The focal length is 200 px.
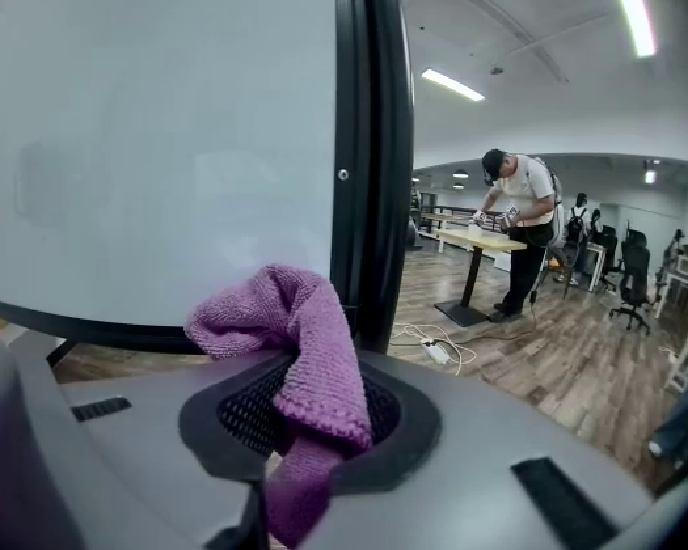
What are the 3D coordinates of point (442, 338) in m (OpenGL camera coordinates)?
(0.677, -0.443, -1.300)

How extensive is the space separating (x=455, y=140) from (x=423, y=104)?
1012mm

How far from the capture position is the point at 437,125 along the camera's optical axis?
331.5 cm

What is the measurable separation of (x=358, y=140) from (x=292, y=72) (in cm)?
4.2

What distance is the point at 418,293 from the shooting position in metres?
1.925

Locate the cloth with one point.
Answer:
[295, 342]

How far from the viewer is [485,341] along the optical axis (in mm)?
1246

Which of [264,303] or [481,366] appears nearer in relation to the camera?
[264,303]

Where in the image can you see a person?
(516, 232)

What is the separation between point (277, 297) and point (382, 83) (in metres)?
0.116

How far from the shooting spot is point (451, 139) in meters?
3.389

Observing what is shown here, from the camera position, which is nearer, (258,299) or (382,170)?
(382,170)

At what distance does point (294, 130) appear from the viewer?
6.8 centimetres

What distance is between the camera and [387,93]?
6.4 cm

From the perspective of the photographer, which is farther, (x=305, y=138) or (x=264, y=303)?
(x=264, y=303)

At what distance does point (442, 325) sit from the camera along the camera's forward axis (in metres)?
1.447

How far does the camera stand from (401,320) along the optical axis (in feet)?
4.974

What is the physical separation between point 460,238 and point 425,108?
3746mm

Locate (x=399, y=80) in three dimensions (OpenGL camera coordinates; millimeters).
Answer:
(27, 84, -62)
